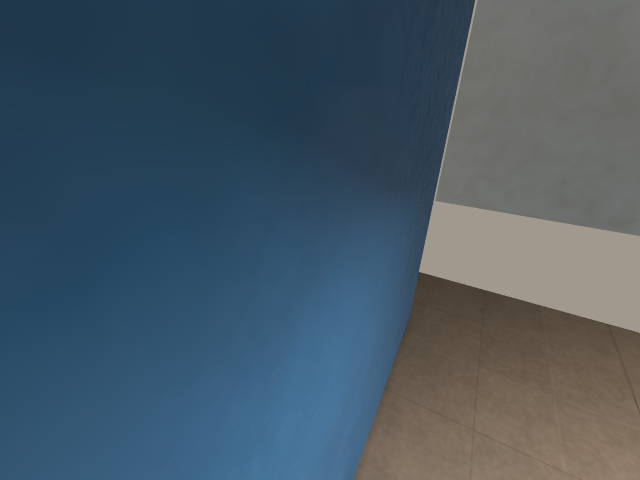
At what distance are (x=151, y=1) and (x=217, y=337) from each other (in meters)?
0.315

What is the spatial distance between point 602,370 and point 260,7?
3.921 metres

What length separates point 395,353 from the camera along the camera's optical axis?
2.796 meters

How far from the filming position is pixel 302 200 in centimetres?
44.1

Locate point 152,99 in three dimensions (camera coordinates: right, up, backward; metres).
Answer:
(-0.124, 0.104, -0.209)

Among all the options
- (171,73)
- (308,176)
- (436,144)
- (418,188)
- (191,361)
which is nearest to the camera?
(171,73)

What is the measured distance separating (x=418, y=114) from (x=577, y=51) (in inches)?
180.42

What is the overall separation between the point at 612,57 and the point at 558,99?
2.093 ft

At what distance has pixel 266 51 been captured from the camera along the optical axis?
11.76 inches

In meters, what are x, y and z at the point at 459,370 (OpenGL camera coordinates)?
(1.345, -1.258, -2.730)

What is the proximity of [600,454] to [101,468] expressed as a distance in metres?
3.309

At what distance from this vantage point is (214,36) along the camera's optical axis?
241 mm

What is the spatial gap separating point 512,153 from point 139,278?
226.96 inches

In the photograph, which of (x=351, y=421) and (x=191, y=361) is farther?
(x=351, y=421)

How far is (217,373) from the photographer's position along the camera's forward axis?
35.5cm

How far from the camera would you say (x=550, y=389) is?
255.1 cm

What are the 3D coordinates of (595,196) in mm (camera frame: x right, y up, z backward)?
(4348, 687, -4468)

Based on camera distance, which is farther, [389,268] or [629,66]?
[629,66]

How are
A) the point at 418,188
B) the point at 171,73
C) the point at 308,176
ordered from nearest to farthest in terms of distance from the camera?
the point at 171,73, the point at 308,176, the point at 418,188

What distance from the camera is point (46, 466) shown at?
204mm

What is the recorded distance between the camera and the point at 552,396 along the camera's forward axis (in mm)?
2500

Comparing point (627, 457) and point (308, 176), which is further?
point (627, 457)

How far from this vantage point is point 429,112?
4.132 ft
